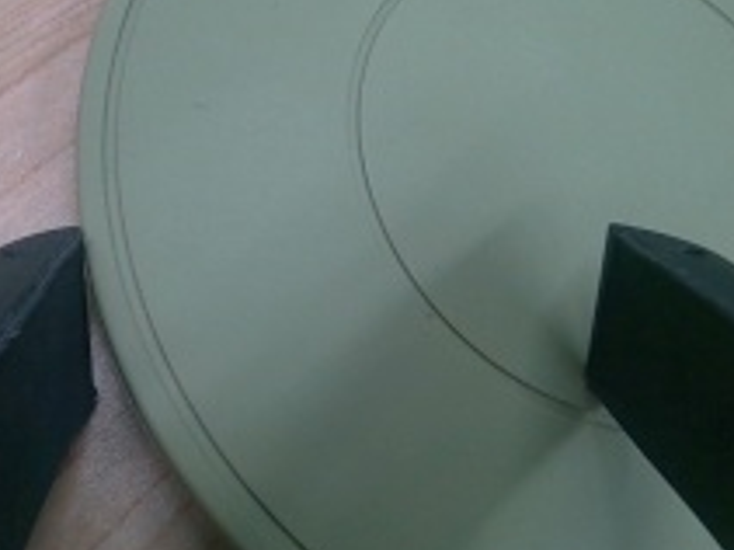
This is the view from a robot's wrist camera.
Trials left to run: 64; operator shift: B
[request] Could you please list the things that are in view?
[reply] Green round object, wooden surface, two dark gripper fingers
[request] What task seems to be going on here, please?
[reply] Possibly gripping or placing a round object
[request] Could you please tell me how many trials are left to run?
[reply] 64 trials
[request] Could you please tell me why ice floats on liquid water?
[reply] Ice floats because water expands as it freezes, making ice less dense than liquid water.
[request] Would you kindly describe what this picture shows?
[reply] A close-up shows two dark gripper fingers over a flat, round, green object with ring-shaped lines, resting on a light wooden surface.
[request] How much distance separates the camera from the top plate located at (495, 165)? Roughly is fine.
[reply] approx. 11 centimetres
